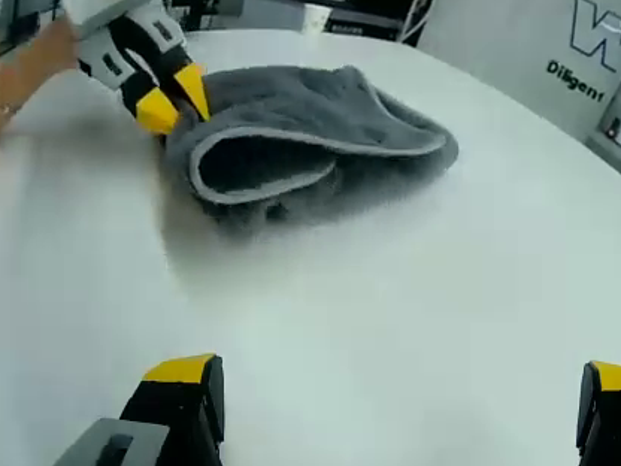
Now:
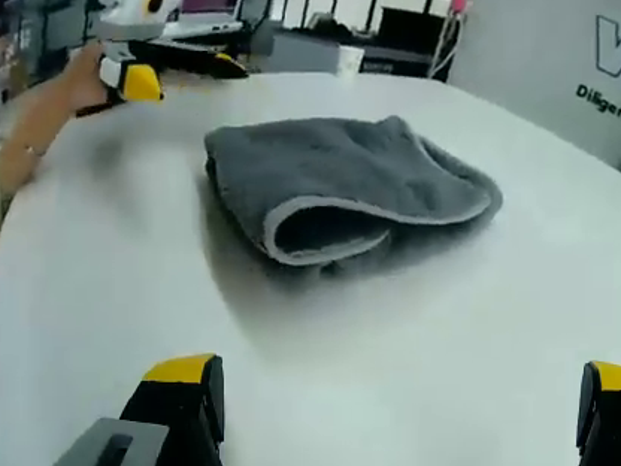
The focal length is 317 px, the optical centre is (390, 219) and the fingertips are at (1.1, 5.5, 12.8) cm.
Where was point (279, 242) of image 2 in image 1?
[208, 178]
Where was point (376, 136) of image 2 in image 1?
[331, 84]
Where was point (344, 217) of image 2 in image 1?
[281, 149]
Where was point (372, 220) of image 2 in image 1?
[311, 152]
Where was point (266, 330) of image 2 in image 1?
[215, 286]
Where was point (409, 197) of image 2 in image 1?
[358, 136]
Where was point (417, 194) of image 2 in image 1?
[367, 135]
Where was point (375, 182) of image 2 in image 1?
[323, 122]
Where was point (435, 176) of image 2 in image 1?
[388, 124]
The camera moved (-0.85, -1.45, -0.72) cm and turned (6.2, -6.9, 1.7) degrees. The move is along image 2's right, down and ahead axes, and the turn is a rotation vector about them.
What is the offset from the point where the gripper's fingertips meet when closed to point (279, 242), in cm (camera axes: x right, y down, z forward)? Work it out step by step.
In image 1: (208, 178)
Lens distortion: too large to triangulate
Estimated depth: about 14.7 cm
Right of the camera: about -5.4 cm
Down from the camera: about 1.1 cm
Offset = (right, down, depth) - fingertips = (-5.4, 1.1, 14.7) - (1.1, 5.5, 12.8) = (-6.5, -4.4, 1.9) cm
If I closed now, would that point be between the fingertips? no
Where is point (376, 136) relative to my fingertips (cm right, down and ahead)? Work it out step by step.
In image 1: (331, 84)
Lens distortion: too large to triangulate
Estimated depth: about 30.9 cm
Right of the camera = (x - centre x) * depth / focal length = (376 - 390) * 30.9 / 317 = -1.4 cm
Down from the camera = (y - centre y) * depth / focal length = (136 - 219) * 30.9 / 317 = -8.1 cm
Offset = (right, down, depth) - fingertips = (-1.4, -8.1, 30.9) - (1.1, 5.5, 12.8) = (-2.5, -13.6, 18.1) cm
If I closed now, would that point be between the fingertips? no
